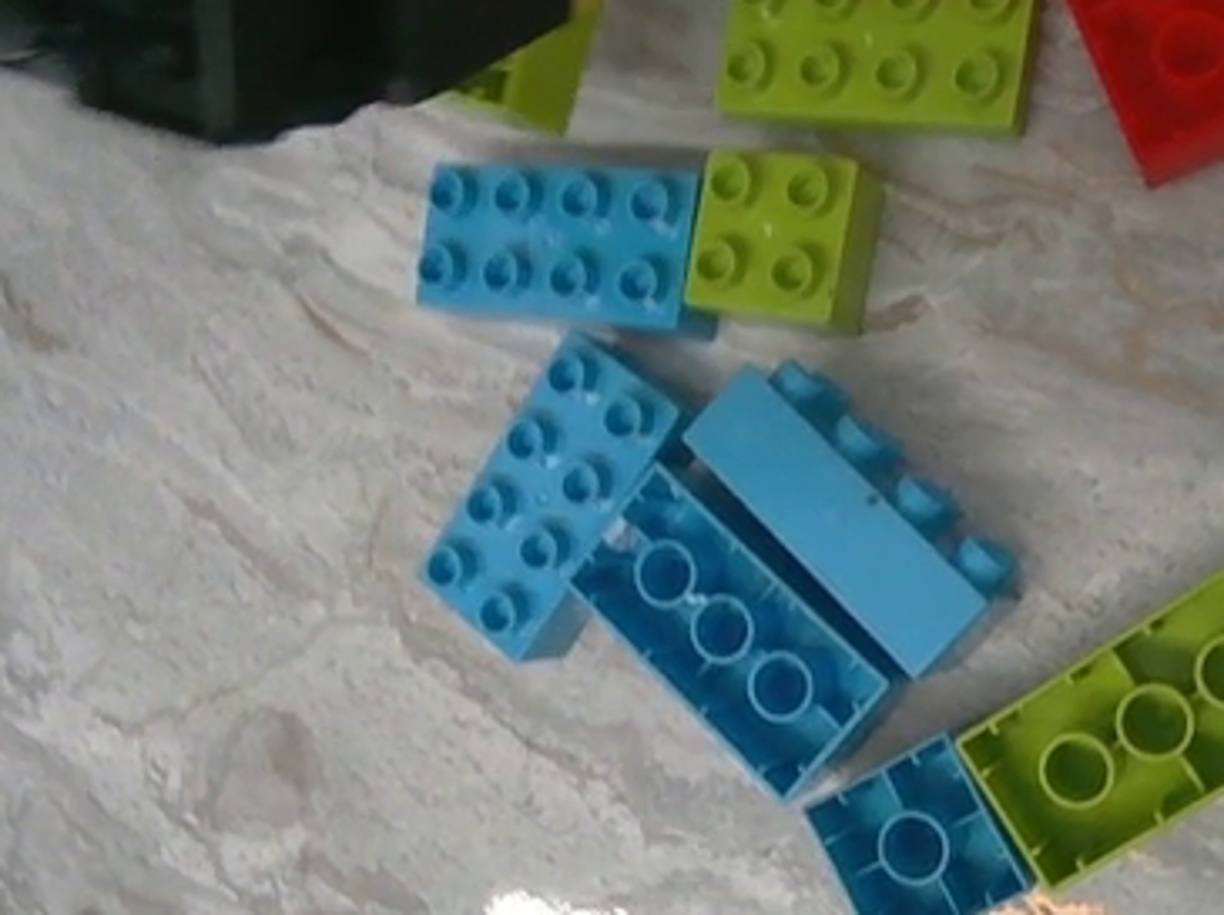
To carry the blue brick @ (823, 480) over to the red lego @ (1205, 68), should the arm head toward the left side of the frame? no
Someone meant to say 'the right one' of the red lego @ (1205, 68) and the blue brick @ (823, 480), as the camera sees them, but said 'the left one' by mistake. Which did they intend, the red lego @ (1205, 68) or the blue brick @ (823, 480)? the red lego
